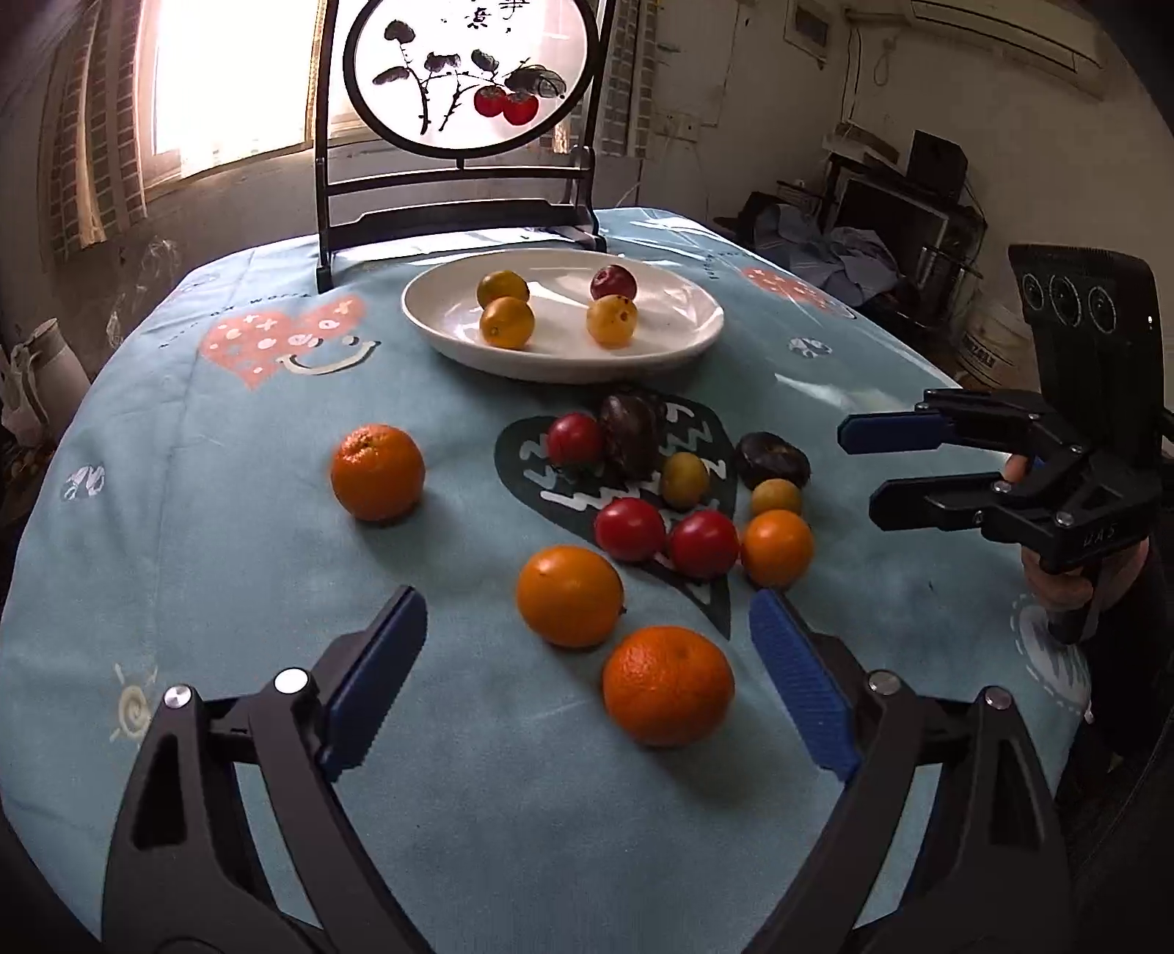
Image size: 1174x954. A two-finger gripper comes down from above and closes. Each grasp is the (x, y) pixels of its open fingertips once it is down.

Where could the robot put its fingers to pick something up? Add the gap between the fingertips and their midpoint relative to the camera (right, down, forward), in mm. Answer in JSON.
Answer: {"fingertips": [[317, 506], [447, 469]], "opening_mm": 67, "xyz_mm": [-96, 10, 196]}

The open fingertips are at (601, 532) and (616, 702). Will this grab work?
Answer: No

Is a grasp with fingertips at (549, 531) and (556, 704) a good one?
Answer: Yes

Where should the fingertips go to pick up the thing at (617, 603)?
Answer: [[498, 668], [619, 555]]

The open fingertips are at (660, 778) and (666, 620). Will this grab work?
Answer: Yes

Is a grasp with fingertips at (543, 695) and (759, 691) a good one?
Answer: Yes

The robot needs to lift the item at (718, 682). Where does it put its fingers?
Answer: [[599, 780], [702, 619]]

